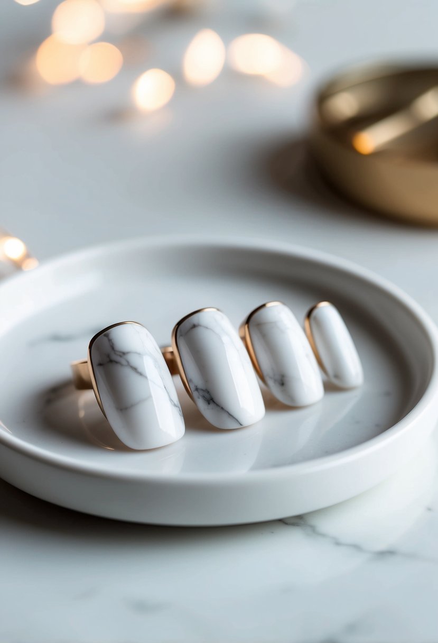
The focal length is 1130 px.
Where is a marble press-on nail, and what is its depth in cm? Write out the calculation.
Position in the image: (136, 387)
Opposite edges: (111, 327), (160, 445)
Apparent size = √((160 - 111)² + (445 - 327)²) = 128 px
True size ≈ 1.6 cm
Depth = focal length × true size / apparent size = 1130 × 1.6 / 128 = 14.1 cm
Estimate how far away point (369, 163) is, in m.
0.210
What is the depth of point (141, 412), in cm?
14.1
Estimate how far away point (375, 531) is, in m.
0.143
